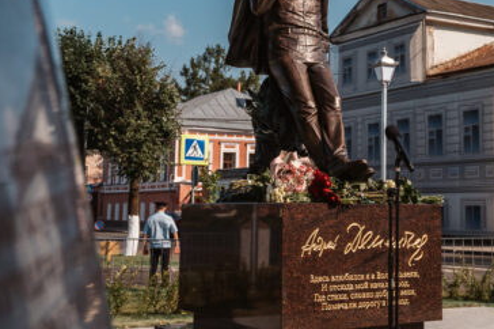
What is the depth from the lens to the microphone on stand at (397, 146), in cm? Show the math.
Opposite edges: (391, 124), (409, 172)
Real size across the view: about 34.2 cm
Size in pixels = sqrt((409 - 391)^2 + (172 - 124)^2) = 51 px
Focal length: about 820 px
Distance = focal length * real size / size in pixels = 820 * 34.2 / 51 = 549.9 cm
